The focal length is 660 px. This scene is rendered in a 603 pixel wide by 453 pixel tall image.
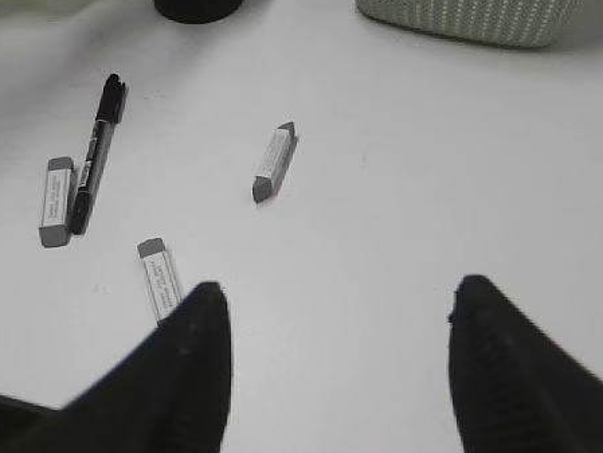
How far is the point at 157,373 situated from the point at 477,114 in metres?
0.398

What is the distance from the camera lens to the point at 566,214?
0.394m

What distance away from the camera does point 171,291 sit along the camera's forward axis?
14.82 inches

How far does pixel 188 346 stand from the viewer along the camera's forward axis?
0.312ft

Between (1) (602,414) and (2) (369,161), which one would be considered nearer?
(1) (602,414)

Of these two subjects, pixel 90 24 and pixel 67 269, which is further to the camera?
pixel 90 24

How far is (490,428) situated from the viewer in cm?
9.7

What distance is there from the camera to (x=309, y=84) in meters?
0.475

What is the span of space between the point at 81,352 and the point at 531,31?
369 millimetres

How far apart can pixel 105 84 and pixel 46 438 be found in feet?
1.400

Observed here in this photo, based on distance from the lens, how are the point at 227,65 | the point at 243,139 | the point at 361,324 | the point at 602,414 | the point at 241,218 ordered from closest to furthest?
1. the point at 602,414
2. the point at 361,324
3. the point at 241,218
4. the point at 243,139
5. the point at 227,65

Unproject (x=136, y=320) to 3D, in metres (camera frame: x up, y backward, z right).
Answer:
(-0.051, -0.369, -0.089)

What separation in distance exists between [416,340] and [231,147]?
18.0cm

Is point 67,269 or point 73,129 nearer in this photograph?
point 67,269

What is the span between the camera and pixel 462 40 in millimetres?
498

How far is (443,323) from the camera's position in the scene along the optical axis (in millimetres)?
356

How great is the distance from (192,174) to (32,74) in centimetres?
15.8

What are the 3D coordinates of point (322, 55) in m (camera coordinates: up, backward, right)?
(0.129, -0.493, 0.016)

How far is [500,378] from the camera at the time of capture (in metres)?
0.091

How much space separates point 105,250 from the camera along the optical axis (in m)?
0.398

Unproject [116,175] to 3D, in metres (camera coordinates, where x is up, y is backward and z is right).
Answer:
(0.033, -0.431, -0.118)

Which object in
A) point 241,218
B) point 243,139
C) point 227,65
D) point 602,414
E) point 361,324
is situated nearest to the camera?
point 602,414

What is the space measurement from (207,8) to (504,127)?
9.68 inches
